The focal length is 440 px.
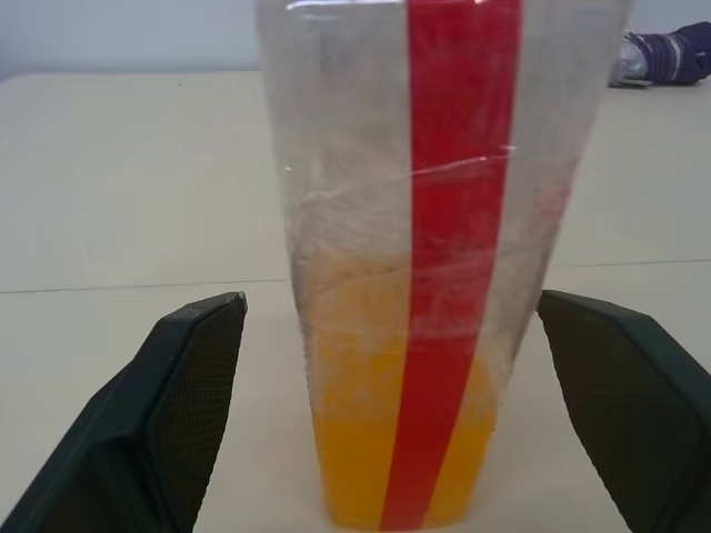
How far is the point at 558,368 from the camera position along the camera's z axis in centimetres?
8.1

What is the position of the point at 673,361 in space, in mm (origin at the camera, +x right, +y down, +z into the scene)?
(46, 13, 63)

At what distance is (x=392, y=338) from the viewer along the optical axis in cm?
7.3

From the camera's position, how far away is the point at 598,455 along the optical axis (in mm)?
73

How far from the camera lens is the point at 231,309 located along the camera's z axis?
0.091 m

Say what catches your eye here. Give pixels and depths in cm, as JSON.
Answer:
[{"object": "drink", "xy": [367, 445], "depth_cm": 8.4}, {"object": "bottle", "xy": [444, 268], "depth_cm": 7.2}]

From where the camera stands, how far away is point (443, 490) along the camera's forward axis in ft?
0.314

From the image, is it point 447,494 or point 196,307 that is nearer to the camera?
point 196,307

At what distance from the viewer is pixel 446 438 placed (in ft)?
0.279

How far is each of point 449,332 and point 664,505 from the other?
0.123 ft

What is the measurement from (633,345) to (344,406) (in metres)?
0.049

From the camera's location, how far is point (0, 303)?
0.200 metres

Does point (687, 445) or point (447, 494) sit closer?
point (687, 445)

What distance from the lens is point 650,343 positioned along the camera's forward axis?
0.067 meters

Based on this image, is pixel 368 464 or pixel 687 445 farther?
pixel 368 464

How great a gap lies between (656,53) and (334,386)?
506mm

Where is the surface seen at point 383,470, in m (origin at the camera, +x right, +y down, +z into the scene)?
(0.006, 0.041, 0.088)
